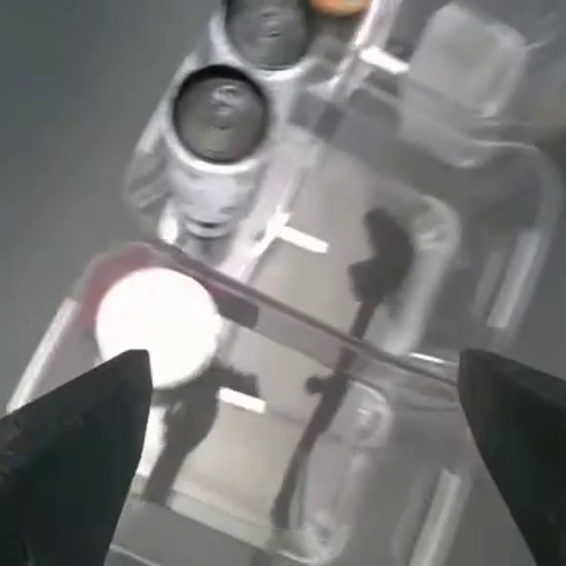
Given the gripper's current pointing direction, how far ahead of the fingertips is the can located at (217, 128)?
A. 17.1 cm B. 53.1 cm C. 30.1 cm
A
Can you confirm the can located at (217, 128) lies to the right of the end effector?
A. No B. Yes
A
